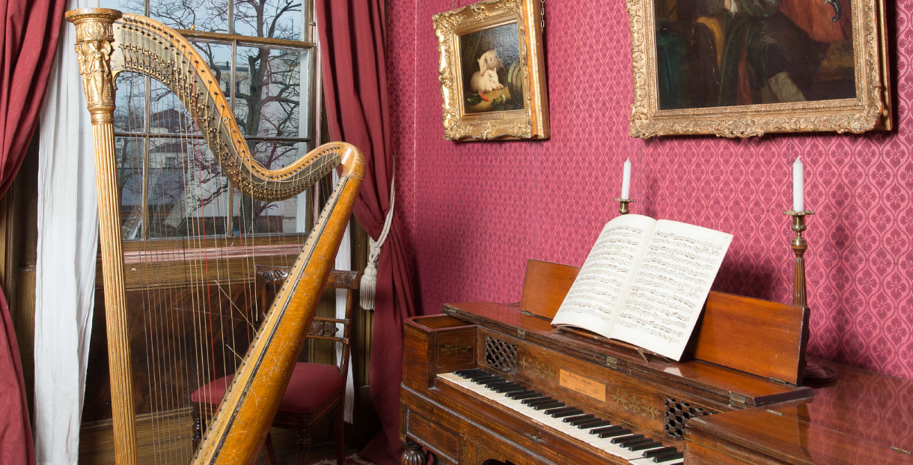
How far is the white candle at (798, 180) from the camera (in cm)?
167.1
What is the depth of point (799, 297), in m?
1.690
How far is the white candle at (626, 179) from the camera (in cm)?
215.4
